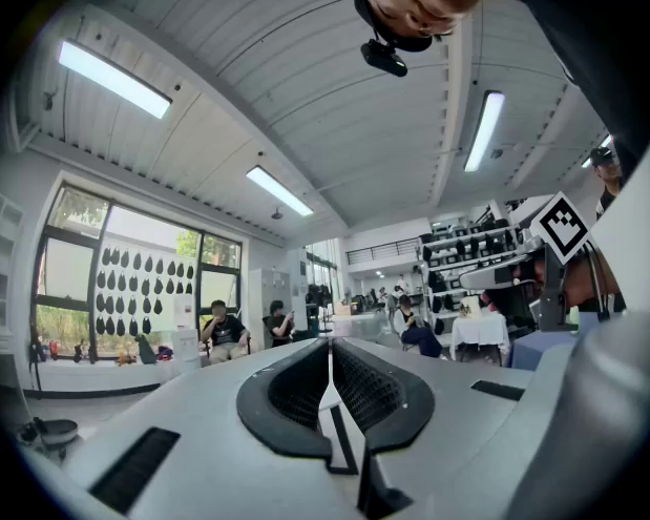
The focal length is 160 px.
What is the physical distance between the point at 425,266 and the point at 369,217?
1.684m

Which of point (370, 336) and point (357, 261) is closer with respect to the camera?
point (370, 336)

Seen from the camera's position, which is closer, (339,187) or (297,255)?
(339,187)

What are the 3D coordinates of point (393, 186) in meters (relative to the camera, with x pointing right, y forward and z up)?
(1.189, 2.504, 1.290)

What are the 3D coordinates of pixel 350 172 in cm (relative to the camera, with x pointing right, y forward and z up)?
(36.8, 215.4, 128.8)

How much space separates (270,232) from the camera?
3.825 metres

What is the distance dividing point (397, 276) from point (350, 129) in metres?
4.875

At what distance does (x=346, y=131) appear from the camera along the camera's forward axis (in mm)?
1490

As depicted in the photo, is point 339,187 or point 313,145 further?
point 339,187

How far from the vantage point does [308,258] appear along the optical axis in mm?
5323

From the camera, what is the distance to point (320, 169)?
2.051 m

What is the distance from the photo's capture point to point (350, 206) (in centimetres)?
305.2

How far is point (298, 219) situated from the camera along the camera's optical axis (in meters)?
3.347

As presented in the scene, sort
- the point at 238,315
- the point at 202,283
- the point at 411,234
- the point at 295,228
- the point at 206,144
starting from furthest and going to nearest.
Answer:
the point at 411,234, the point at 295,228, the point at 238,315, the point at 202,283, the point at 206,144

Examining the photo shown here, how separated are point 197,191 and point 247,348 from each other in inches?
97.40

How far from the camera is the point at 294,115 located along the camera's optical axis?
1.239 meters

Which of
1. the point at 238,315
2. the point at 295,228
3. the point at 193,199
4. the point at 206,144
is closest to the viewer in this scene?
the point at 206,144

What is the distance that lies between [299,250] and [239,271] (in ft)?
7.318

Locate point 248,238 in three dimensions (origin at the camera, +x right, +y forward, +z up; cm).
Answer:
(-171.3, 333.9, 47.1)

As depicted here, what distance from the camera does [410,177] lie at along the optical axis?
2256mm

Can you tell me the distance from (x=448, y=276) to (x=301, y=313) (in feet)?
10.747

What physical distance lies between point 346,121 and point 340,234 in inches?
98.67

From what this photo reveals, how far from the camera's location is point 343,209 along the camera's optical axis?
3.141 meters
